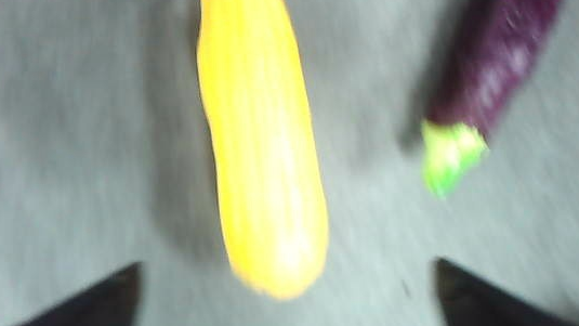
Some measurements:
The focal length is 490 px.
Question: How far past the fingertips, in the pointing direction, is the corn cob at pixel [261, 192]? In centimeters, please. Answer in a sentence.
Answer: Depth-wise, along the approach, the corn cob at pixel [261, 192] lies in front of the fingers by 5.6 cm.

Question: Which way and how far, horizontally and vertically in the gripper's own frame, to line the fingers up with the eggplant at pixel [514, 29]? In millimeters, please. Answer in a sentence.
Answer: The sideways and vertical offset from the gripper's axis to the eggplant at pixel [514, 29] is 96 mm to the right and 56 mm up.

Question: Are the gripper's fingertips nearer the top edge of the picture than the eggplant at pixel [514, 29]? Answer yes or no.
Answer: No.

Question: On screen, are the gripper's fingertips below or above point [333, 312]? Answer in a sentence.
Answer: The gripper's fingertips appear above point [333, 312] in the frame.

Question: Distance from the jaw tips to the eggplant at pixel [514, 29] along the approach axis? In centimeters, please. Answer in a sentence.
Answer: The eggplant at pixel [514, 29] lies ahead of the gripper tips, along the gripper axis, by 10.5 cm.

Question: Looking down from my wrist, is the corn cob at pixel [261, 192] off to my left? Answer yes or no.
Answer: Yes

